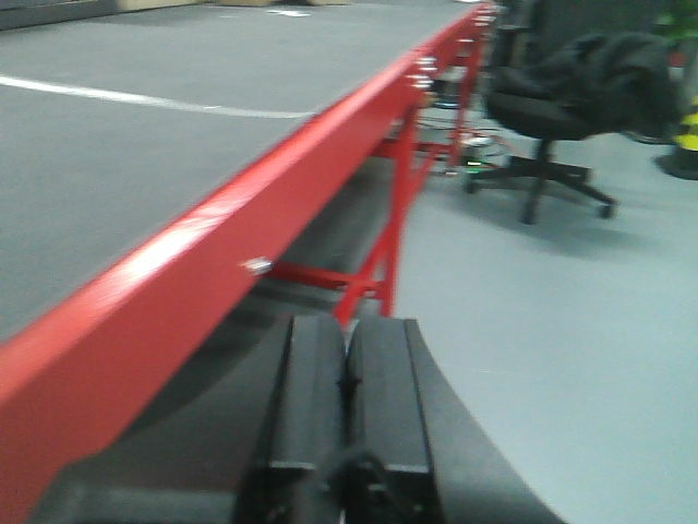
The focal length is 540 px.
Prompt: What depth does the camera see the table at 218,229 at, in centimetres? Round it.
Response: Around 42 centimetres.

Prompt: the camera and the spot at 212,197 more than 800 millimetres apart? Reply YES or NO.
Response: NO

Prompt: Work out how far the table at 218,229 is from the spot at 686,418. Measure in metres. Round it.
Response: roughly 1.48 metres

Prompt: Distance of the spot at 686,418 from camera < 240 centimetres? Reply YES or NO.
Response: YES

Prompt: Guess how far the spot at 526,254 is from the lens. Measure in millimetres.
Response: About 2202 millimetres from the camera.

